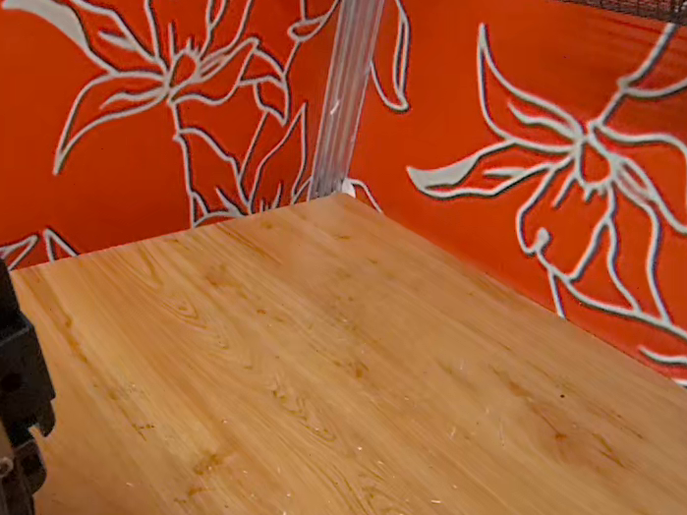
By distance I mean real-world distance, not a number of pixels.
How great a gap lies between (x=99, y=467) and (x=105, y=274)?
10.60 inches

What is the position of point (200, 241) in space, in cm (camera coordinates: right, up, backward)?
(-16.8, 1.9, -77.0)

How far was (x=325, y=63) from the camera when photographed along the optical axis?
92.5 cm

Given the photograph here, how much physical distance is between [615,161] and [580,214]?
2.15 inches

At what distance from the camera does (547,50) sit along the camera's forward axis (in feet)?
2.534

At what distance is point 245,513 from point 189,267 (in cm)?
33.0

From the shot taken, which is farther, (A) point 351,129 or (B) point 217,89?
(A) point 351,129

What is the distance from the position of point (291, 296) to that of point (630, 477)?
12.47 inches

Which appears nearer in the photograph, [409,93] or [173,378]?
[173,378]

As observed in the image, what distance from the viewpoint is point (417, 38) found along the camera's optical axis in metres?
0.877

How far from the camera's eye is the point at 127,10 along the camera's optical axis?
0.695 meters

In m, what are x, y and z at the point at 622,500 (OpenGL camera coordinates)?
(0.191, -0.168, -0.540)

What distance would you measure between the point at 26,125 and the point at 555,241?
0.563m

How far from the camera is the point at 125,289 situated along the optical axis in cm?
65.1

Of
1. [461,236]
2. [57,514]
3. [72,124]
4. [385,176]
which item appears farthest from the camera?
[385,176]

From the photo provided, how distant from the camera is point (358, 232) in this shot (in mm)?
861

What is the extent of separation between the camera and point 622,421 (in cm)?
62.7

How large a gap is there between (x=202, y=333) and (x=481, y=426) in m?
0.246

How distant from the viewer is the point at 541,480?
0.539 metres

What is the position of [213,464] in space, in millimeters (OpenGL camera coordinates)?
(-94, -142, -469)

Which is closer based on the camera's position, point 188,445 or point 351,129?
point 188,445

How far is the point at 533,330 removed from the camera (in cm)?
72.9

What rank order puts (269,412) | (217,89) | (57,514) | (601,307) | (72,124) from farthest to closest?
1. (217,89)
2. (601,307)
3. (72,124)
4. (269,412)
5. (57,514)
